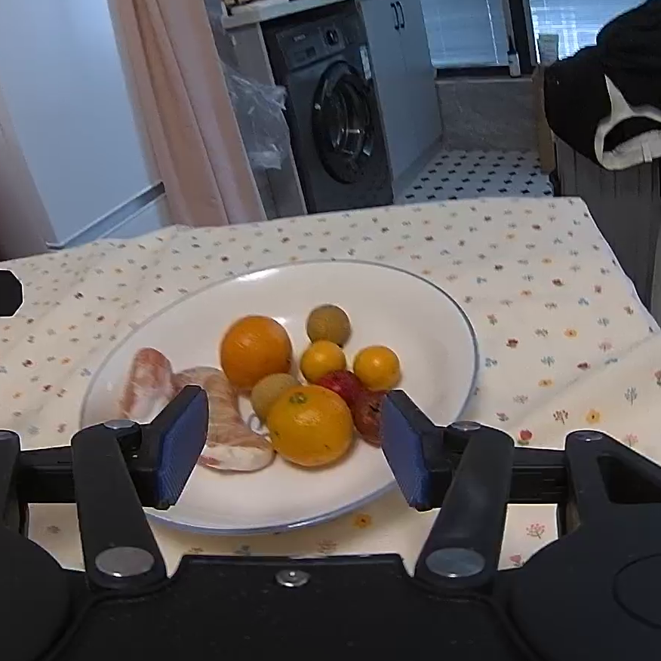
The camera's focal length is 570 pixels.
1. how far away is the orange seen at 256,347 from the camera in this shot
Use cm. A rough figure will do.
29 centimetres.
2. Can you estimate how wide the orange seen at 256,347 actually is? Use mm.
39 millimetres.
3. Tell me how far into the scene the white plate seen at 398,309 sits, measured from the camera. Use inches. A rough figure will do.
12 inches.
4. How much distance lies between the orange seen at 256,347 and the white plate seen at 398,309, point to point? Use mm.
84 millimetres.
